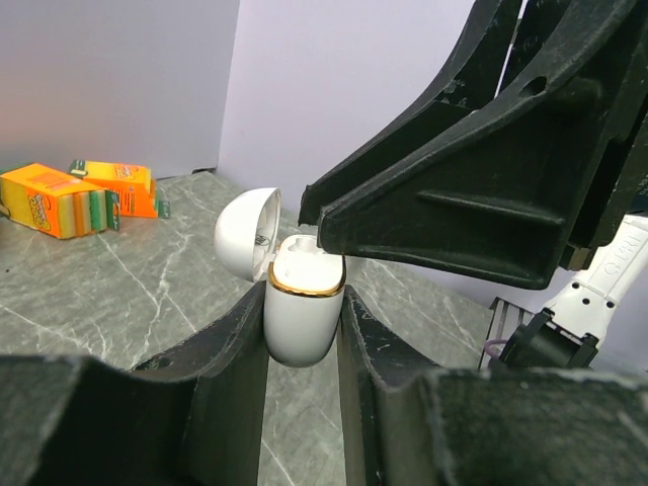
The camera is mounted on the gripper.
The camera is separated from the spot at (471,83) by 16 centimetres.
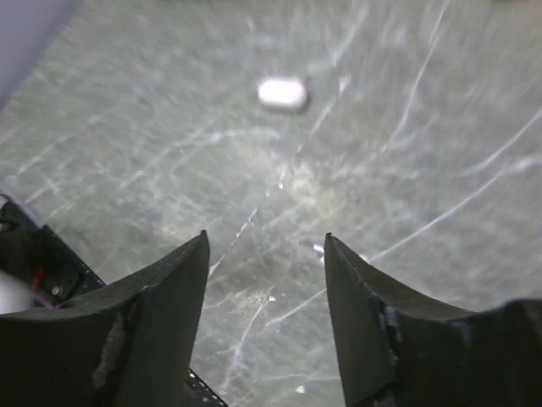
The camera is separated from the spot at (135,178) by 48 centimetres.
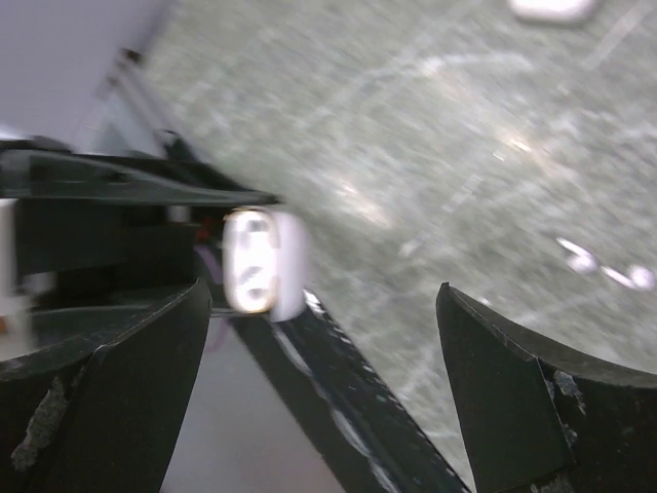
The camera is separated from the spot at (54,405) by 7 centimetres.
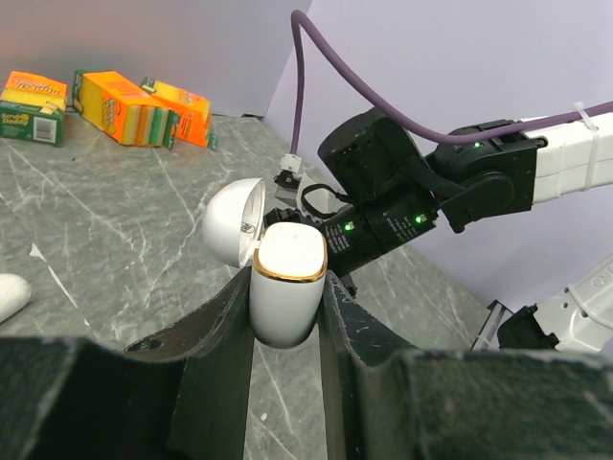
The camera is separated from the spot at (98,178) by 53 centimetres.
